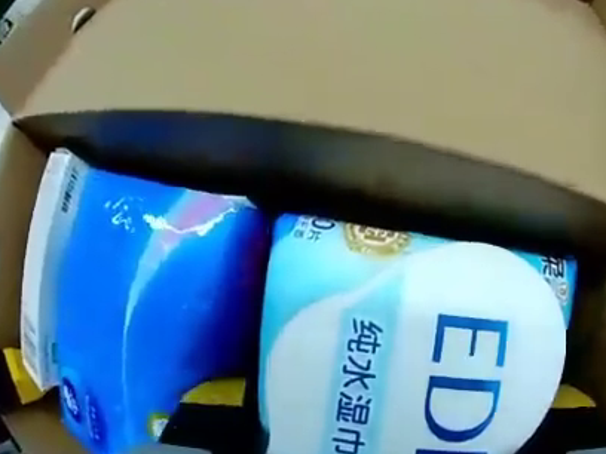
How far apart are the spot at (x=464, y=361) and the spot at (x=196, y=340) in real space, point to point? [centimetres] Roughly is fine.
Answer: 8 centimetres
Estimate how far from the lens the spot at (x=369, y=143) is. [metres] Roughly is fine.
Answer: 0.06 metres
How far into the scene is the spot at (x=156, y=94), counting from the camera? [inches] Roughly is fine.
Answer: 3 inches
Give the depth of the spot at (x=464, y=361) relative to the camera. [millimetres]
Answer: 64 millimetres
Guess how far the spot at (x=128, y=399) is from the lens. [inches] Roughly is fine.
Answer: 4 inches
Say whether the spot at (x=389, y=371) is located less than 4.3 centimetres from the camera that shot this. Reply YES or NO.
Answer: NO
